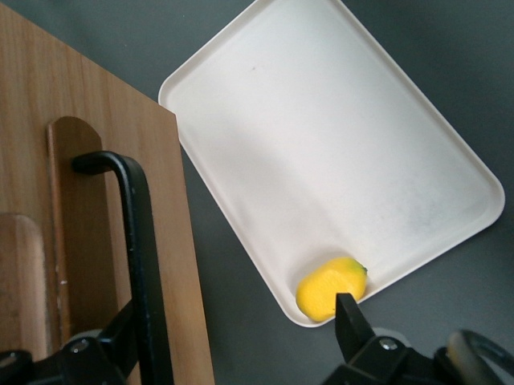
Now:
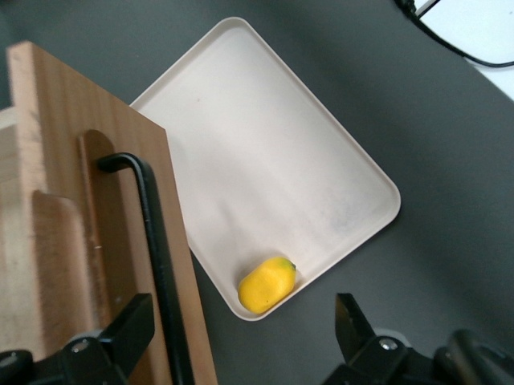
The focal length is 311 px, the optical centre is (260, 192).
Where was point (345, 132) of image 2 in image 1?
[435, 113]
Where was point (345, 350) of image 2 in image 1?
on the gripper
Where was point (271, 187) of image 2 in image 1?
[337, 175]
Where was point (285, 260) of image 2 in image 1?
[354, 261]
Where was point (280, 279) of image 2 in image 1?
[350, 284]
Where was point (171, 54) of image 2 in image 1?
[222, 14]
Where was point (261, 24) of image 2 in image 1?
out of view
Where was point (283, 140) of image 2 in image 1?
[354, 120]
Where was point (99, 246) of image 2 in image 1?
moved
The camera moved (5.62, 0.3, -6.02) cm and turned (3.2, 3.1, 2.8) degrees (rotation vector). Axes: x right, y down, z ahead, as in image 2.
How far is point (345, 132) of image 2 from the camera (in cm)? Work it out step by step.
Same point in image 1: (435, 113)
Lens distortion: small
Corrected for the turn = (435, 113) rotated by (-3.2, -3.1, -2.8) degrees = (408, 125)
Disparity in x = 408 - 345 = 63 px
Pixels from centre = 408 - 260 = 148 px
Depth = (focal length × move right - pixels from centre × move ahead) / disparity = (311 × 5.62 - 148 × (-6.02)) / 63 = (1747.82 - (-890.96)) / 63 = 2638.78 / 63 = 41.9 cm
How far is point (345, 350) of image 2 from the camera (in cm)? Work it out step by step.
Same point in image 1: it moves with the camera, so can't triangulate
Depth ≈ 11.9 cm
